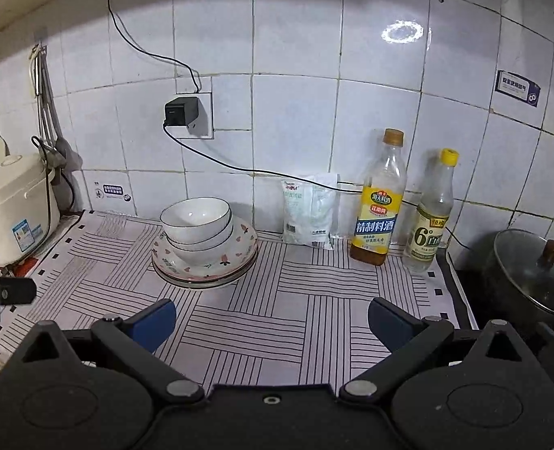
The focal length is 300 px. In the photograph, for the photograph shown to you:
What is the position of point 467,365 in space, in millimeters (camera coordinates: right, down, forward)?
(47, 34, 57)

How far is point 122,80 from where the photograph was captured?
1.670ft

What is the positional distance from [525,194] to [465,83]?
0.302 m

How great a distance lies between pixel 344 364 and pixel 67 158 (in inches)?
30.60

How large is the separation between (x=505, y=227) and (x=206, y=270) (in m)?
0.673

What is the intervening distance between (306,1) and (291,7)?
0.028 meters

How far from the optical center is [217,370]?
1.236 ft

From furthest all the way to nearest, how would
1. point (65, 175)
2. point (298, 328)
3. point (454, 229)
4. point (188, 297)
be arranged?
point (65, 175), point (454, 229), point (188, 297), point (298, 328)

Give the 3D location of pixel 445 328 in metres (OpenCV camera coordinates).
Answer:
(0.053, 0.032, 0.080)

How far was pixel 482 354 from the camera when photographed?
0.061 m

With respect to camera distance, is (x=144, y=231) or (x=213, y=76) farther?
(x=144, y=231)

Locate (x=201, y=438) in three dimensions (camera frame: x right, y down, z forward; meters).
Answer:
(-0.013, 0.037, 0.042)

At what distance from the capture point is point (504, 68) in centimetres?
38.6

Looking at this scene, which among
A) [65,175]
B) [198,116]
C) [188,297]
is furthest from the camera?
[65,175]

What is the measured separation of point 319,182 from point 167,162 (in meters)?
0.323

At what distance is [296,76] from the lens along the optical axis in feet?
1.568

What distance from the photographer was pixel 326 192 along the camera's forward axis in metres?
0.560

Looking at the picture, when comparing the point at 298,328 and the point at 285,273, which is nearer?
the point at 298,328

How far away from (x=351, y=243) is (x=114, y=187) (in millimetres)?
576

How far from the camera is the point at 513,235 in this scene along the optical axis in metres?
0.500

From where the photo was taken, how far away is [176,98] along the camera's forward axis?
0.495 metres

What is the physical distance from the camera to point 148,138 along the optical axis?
0.580 metres

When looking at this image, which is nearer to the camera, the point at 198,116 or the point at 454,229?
the point at 198,116
